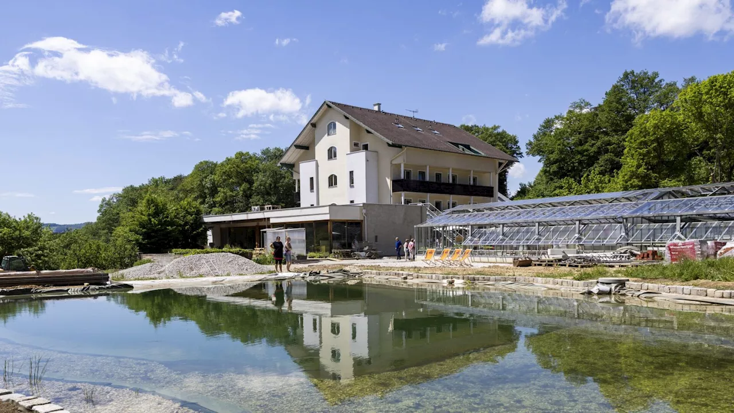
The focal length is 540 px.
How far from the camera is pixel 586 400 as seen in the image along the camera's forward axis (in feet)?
18.9

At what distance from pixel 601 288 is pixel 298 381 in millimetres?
10302

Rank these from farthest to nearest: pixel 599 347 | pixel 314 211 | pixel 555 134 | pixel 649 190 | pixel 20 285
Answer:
pixel 555 134, pixel 314 211, pixel 649 190, pixel 20 285, pixel 599 347

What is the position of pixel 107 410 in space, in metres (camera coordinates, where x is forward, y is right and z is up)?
(5.64, -2.71, -2.13)

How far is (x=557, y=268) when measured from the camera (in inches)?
787

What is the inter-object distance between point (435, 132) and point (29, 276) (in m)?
33.1

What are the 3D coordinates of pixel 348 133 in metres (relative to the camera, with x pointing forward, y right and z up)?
(39.78, -1.33, 5.34)

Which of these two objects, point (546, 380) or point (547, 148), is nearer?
point (546, 380)

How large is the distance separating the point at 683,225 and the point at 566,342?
16.8 meters

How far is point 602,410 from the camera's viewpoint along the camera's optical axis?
17.7ft

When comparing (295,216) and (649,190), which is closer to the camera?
(649,190)

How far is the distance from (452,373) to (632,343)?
3.32 metres

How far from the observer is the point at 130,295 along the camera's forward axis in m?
16.5

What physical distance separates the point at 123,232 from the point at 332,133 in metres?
16.2

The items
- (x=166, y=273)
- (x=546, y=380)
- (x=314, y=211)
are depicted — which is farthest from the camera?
(x=314, y=211)

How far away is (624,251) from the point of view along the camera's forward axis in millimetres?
22453

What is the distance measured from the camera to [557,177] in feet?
161

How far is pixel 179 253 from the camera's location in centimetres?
3011

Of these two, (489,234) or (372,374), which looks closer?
(372,374)

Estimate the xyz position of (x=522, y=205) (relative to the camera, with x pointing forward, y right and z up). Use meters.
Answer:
(31.56, 9.09, 0.08)

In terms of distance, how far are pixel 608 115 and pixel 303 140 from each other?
26038 mm

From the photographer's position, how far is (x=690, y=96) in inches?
1291

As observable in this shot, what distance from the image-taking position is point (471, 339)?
898 cm
